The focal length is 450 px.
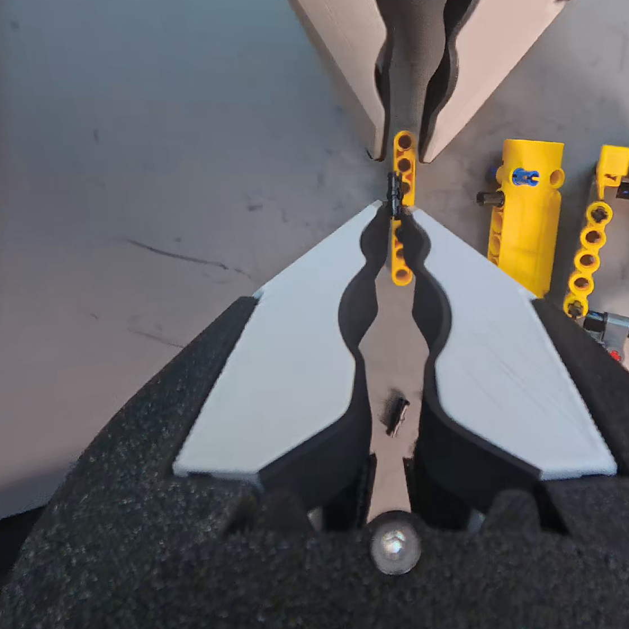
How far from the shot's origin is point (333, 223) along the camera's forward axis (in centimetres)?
17.2

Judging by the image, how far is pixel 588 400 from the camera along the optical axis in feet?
0.224

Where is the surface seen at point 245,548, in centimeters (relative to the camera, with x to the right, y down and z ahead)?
(-0.6, 2.6, 5.8)

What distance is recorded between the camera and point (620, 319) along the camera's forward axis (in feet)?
0.484

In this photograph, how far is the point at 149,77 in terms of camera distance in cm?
16.8

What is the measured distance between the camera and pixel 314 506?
3.19 inches

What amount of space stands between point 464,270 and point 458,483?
0.045m

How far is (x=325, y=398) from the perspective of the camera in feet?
0.252

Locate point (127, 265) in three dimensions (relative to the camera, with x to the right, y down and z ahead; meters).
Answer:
(-0.070, -0.022, 0.196)

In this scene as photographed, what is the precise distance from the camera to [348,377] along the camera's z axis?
79mm

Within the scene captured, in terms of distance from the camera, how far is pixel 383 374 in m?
0.189

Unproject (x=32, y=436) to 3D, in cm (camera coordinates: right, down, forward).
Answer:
(-11.6, 4.9, 23.4)

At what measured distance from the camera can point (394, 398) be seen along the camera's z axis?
0.630 ft
